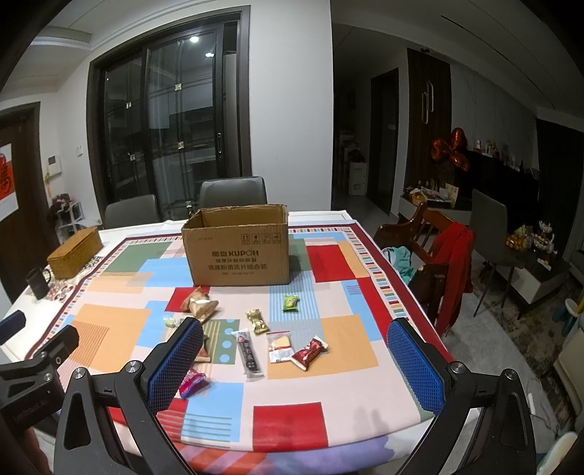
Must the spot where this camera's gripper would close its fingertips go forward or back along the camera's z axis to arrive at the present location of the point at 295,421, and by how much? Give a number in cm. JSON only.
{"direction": "forward", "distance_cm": 11.7}

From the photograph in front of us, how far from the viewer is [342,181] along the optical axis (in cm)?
367.7

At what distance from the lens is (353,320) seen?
420 mm

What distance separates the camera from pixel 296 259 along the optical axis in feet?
2.032

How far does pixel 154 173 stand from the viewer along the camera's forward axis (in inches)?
62.05

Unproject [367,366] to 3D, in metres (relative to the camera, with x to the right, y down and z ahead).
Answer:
(0.119, 0.189, 0.324)

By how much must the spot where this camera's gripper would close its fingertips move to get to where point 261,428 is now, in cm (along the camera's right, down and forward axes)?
(-4.7, 20.2, 10.5)

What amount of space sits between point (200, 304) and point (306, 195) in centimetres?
140.3

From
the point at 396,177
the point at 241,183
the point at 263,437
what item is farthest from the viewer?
the point at 396,177

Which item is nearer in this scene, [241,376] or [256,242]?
[241,376]

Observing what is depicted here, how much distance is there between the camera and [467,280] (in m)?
0.673

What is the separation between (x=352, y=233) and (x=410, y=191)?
2025 mm

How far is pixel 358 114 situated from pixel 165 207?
3470 mm

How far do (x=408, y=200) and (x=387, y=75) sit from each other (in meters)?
1.842

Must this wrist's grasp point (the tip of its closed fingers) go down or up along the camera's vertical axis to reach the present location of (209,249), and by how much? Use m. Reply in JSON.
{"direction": "up", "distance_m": 0.041}

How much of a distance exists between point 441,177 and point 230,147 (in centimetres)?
245.7

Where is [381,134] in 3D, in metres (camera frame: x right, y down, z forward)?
(1.322, -1.800, 2.943)

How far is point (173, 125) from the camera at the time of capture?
1.397 meters

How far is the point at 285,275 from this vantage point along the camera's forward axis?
1.656 feet

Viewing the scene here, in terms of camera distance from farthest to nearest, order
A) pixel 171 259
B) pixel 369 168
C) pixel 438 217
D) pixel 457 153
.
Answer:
1. pixel 369 168
2. pixel 457 153
3. pixel 438 217
4. pixel 171 259

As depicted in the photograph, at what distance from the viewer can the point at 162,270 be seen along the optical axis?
57.2 centimetres

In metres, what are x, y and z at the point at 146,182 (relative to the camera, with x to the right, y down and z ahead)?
(-1.318, -0.614, 1.616)

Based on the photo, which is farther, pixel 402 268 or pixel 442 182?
pixel 442 182

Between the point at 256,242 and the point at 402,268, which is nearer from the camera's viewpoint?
the point at 256,242

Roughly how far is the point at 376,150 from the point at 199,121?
9.049 feet

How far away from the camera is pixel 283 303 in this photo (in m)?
0.462

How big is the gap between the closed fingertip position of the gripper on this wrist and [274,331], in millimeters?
285
